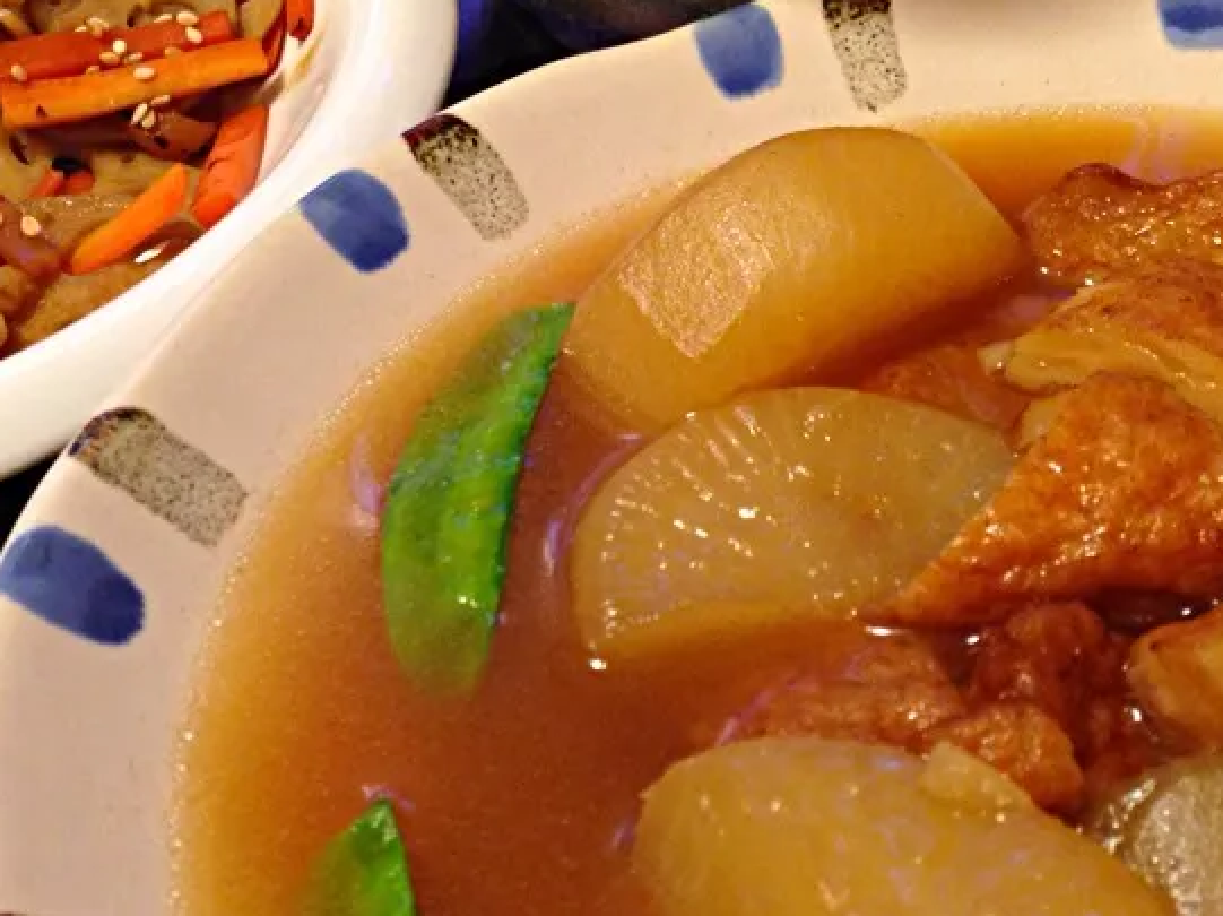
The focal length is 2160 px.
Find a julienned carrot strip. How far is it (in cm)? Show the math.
Location: (129, 84)
Endpoints: (1, 111), (263, 57)
Apparent size = sqrt((263 - 1)**2 + (111 - 57)**2) = 268 px
Real size ~ 4.7 cm
Distance from the camera = focal length * real size / apparent size = 2160 * 4.7 / 268 = 37.9 cm
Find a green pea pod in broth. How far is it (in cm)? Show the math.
Location: (464, 500)
Endpoints: (414, 681), (514, 315)
Apparent size = sqrt((514 - 414)**2 + (681 - 315)**2) = 379 px
Real size ~ 4.8 cm
Distance from the camera = focal length * real size / apparent size = 2160 * 4.8 / 379 = 27.4 cm
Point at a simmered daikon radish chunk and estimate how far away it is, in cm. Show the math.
Location: (783, 272)
Endpoints: (566, 363), (973, 186)
Apparent size = sqrt((973 - 566)**2 + (363 - 186)**2) = 444 px
Real size ~ 5.9 cm
Distance from the camera = focal length * real size / apparent size = 2160 * 5.9 / 444 = 28.7 cm
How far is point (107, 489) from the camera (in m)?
0.26
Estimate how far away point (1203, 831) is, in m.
0.23
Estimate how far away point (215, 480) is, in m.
0.28
